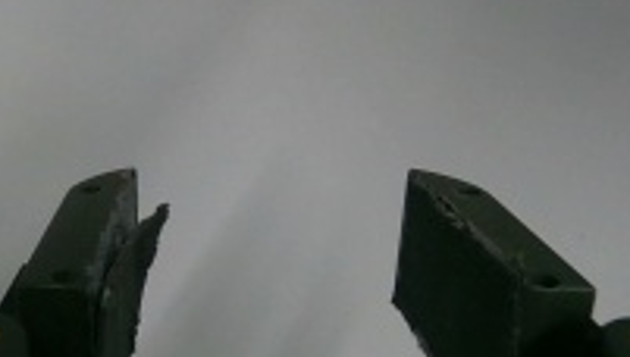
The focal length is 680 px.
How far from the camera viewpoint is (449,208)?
0.09 meters

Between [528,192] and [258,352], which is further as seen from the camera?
[528,192]

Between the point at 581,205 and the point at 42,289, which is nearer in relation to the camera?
the point at 42,289

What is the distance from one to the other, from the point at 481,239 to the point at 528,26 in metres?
0.19

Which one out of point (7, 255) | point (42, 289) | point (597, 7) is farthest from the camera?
point (597, 7)

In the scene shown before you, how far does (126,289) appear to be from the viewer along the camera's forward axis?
3.54 inches

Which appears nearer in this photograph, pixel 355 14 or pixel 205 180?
pixel 205 180

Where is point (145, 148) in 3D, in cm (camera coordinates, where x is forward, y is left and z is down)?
(19.3, 4.9, -0.9)

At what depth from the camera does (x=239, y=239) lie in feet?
0.61

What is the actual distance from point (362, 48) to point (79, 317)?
17.5 cm

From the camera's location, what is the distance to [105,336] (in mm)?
75

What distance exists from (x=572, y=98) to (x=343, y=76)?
0.08 meters

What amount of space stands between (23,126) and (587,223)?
0.552 feet

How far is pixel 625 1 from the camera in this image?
27.0 cm

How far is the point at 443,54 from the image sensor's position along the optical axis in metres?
0.24

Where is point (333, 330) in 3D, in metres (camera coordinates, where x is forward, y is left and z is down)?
(0.179, -0.004, 0.039)

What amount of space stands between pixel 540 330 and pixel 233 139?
13.7 cm

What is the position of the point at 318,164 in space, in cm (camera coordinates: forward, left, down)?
(20.3, 0.0, -0.4)

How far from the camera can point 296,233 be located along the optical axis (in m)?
0.19

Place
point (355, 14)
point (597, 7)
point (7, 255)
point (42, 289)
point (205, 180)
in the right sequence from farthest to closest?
point (597, 7)
point (355, 14)
point (205, 180)
point (7, 255)
point (42, 289)

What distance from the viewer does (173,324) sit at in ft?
0.56

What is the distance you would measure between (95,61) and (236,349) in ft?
0.33

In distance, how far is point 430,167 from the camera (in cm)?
21.3
